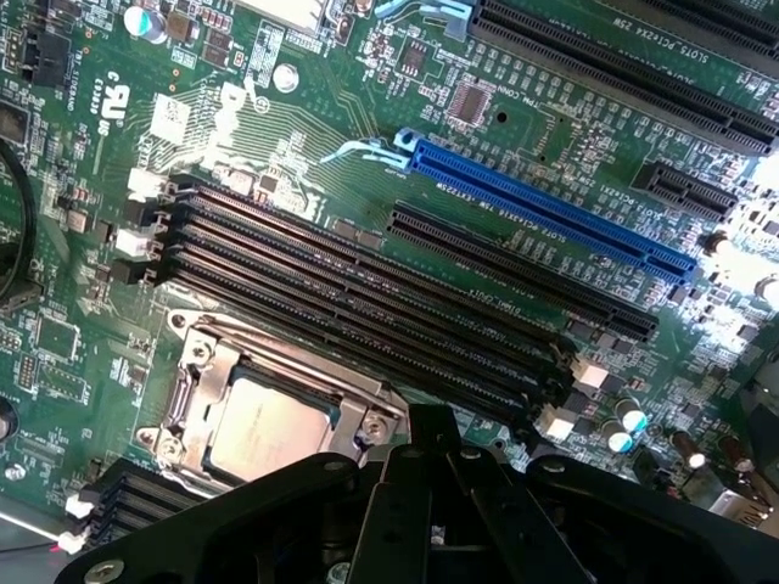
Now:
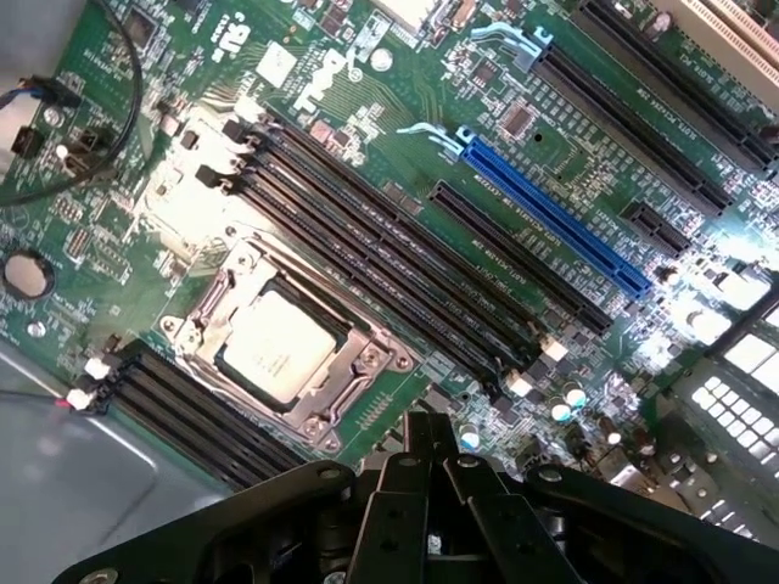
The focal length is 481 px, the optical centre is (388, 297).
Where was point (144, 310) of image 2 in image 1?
[116, 427]
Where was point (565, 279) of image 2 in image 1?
[582, 280]
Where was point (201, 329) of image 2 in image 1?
[179, 435]
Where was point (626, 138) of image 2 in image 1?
[614, 87]
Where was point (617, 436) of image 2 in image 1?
[700, 456]
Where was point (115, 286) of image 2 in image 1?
[78, 408]
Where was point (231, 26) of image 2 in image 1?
[108, 89]
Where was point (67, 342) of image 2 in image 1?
[50, 477]
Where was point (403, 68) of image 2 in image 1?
[314, 81]
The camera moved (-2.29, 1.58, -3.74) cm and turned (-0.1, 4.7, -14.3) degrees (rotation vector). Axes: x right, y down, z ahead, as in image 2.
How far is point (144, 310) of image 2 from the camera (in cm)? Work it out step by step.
In image 1: (116, 427)
Lens distortion: small
Without the rotation = (116, 427) rotated by (0.1, -4.7, 14.3) degrees = (36, 353)
Disparity in x = 36 - 144 = -108 px
Pixels from centre = 36 - 388 = -352 px
Depth = (focal length * move right - pixels from centre * move ahead) / disparity = (481 * (-2.29) - (-352) * (-3.74)) / (-108) = (-1101.49 - 1316.48) / (-108) = -2417.97 / (-108) = 22.4 cm
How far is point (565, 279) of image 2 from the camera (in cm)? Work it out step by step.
In image 1: (582, 280)
Lens distortion: small
Without the rotation = (582, 280) rotated by (0.1, -4.7, 14.3) degrees = (536, 322)
Disparity in y = 322 - 279 = 43 px
Pixels from centre = 322 - 297 = 25 px
Depth = (focal length * move down - pixels from centre * move ahead) / disparity = (481 * 1.58 - 25 * (-3.74)) / 43 = (759.98 - (-93.5)) / 43 = 853.48 / 43 = 19.8 cm
